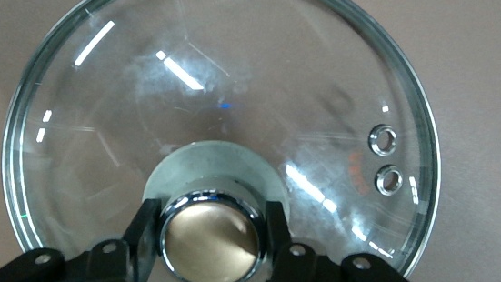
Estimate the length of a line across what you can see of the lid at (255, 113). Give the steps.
Physical size ≈ 24.5 cm
Edges: (11, 102), (433, 122)
Apparent size = sqrt((433 - 11)^2 + (122 - 102)^2) = 422 px
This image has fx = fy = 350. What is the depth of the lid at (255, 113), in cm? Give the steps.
Depth = focal length * physical size / apparent size = 350 * 24.5 / 422 = 20.3 cm
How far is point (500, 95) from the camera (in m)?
0.20
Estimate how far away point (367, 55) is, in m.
0.20
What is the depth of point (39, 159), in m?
0.22
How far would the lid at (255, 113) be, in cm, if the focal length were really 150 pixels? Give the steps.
Depth = focal length * physical size / apparent size = 150 * 24.5 / 422 = 8.7 cm
